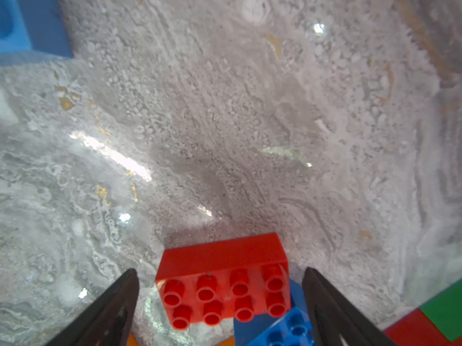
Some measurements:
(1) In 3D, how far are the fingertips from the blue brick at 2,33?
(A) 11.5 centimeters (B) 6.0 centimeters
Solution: (A)
